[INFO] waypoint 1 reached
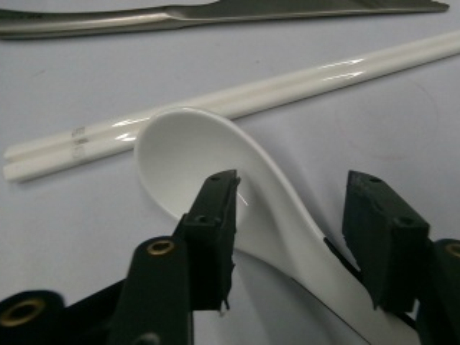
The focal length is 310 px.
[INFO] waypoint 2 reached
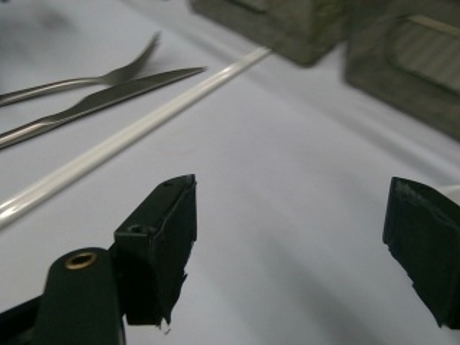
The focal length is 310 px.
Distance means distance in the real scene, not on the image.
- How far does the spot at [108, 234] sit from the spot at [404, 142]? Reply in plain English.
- Measured in 3D, the distance from the spot at [404, 142] to the spot at [108, 234] is 7.1 inches.
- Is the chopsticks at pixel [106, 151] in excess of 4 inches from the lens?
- Yes
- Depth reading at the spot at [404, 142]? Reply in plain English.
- The spot at [404, 142] lies at roughly 7.0 inches from the camera.
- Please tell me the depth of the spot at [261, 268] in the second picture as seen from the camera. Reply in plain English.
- From the lens, the spot at [261, 268] in the second picture is about 6.1 inches away.
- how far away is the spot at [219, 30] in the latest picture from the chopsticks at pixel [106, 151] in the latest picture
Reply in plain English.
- The vector from the chopsticks at pixel [106, 151] in the latest picture to the spot at [219, 30] in the latest picture has a length of 5.6 inches.
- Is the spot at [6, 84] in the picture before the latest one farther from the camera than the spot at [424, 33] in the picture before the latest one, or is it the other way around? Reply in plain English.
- Checking the spot at [6, 84] in the picture before the latest one against the spot at [424, 33] in the picture before the latest one, the farther from the camera turns out to be the spot at [6, 84] in the picture before the latest one.
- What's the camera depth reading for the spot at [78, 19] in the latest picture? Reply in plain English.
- From where the picture was taken, the spot at [78, 19] in the latest picture is about 13.2 inches away.
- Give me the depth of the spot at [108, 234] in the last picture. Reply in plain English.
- Along the camera's viewing axis, the spot at [108, 234] in the last picture is 7.3 inches out.
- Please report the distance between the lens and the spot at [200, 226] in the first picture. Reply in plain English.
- The spot at [200, 226] in the first picture has a depth from the camera of 2.6 inches.
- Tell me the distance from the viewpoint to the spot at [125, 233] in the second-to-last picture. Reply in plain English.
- The camera sees the spot at [125, 233] in the second-to-last picture at a depth of 4.7 inches.
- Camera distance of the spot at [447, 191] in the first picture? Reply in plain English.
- Relative to the camera, the spot at [447, 191] in the first picture sits at a depth of 4.0 inches.
